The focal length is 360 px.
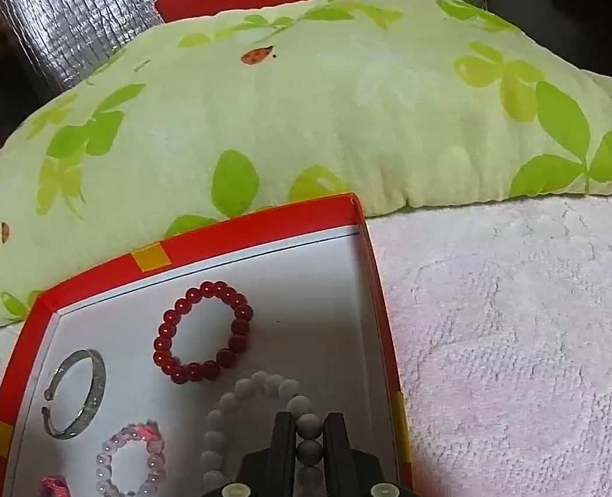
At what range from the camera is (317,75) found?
7.37 inches

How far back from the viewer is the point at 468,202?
0.697 ft

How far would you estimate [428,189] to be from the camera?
20.2cm

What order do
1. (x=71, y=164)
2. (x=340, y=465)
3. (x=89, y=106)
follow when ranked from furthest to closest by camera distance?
(x=89, y=106) > (x=71, y=164) > (x=340, y=465)

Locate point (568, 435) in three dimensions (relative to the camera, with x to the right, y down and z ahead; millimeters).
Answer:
(114, 72, 108)

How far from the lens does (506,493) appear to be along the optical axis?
10.1 centimetres

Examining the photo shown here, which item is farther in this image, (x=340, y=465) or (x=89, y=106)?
(x=89, y=106)

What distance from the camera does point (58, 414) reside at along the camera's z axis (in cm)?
17.8

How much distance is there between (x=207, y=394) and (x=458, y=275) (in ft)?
0.472

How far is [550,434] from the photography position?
11.1 cm

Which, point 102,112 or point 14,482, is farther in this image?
point 102,112

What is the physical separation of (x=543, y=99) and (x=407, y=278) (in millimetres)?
144

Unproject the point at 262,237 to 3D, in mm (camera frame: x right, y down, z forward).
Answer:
(-26, -7, 217)

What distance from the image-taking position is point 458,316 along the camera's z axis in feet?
0.538

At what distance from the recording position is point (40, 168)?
239 mm

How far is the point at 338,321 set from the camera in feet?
0.566

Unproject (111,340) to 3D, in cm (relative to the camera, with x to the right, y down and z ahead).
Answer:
(-12.8, 5.5, 20.8)

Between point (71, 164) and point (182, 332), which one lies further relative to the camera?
point (71, 164)

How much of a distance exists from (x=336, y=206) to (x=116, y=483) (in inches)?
7.57

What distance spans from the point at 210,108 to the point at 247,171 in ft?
0.154

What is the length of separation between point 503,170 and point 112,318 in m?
0.269

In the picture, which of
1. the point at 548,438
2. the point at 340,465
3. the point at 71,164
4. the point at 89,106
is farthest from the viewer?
the point at 89,106

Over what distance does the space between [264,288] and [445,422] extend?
0.118 metres
